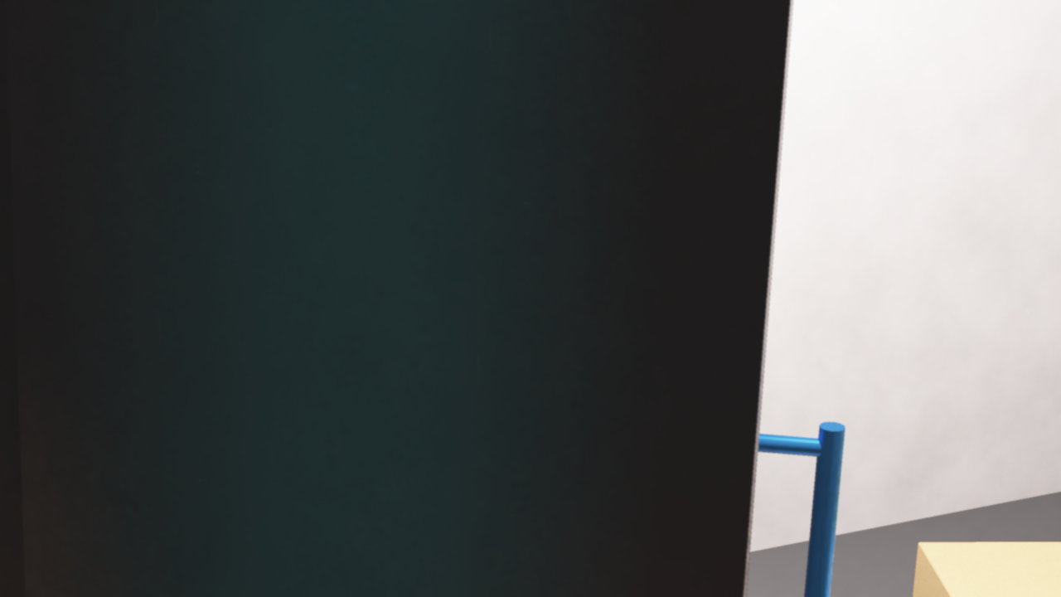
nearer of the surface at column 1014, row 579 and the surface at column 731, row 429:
surface at column 731, row 429
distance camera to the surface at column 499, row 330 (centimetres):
70.1
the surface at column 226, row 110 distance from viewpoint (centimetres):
69.5
